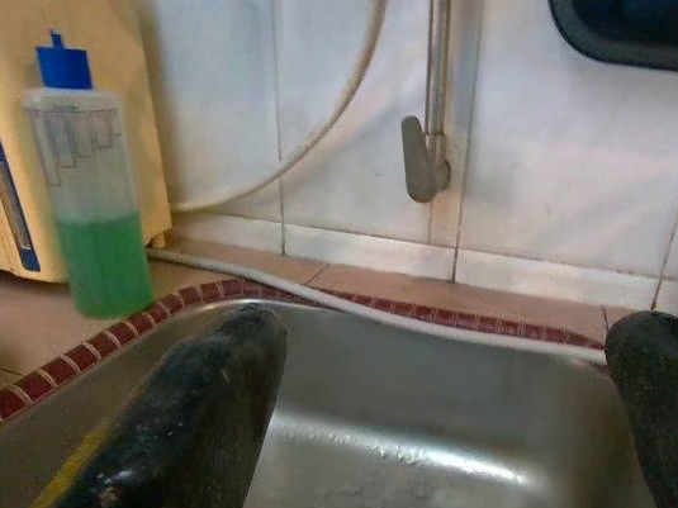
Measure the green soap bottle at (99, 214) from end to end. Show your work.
Real span ≈ 20.9 cm
Edge pixels: (53, 32), (125, 314)
Span in pixels = √((125 − 53)² + (314 − 32)²) = 291 px
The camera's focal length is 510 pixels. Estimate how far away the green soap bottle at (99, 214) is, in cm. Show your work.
Depth = focal length × real span / span in pixels = 510 × 20.9 / 291 = 36.6 cm
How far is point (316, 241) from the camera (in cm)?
54.3
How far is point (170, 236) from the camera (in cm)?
57.6
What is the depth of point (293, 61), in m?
0.478
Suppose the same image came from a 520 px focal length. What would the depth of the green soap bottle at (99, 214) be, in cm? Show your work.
Depth = focal length × real span / span in pixels = 520 × 20.9 / 291 = 37.3 cm
